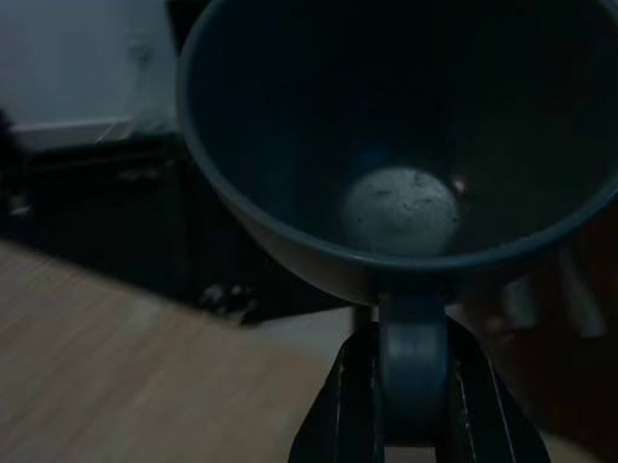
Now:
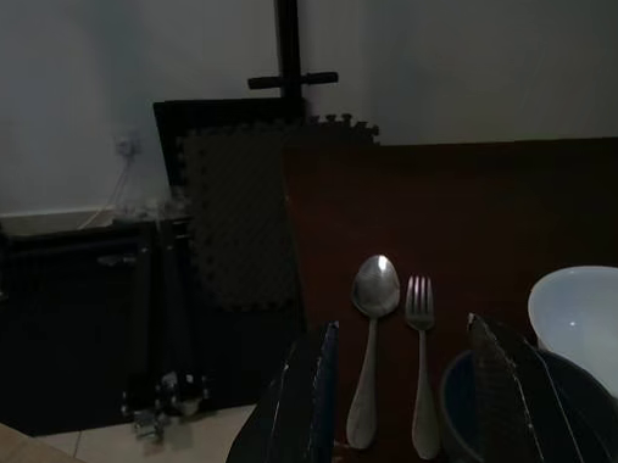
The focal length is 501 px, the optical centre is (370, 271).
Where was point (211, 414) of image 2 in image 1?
[256, 326]
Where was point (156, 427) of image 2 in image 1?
hidden
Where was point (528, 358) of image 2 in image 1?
on the gripper
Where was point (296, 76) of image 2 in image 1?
out of view
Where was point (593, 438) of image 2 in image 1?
on the gripper
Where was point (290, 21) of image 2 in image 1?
out of view
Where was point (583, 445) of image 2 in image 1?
on the gripper
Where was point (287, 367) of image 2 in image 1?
on the gripper
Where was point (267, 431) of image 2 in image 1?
on the gripper
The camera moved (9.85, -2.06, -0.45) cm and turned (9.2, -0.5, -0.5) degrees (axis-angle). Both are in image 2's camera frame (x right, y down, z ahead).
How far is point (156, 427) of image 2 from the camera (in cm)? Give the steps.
Same point in image 1: hidden, so can't triangulate
Depth by eye ≈ 99.3 cm
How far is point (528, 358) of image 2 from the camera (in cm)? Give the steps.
Same point in image 1: it moves with the camera, so can't triangulate
Depth by eye ≈ 8.6 cm
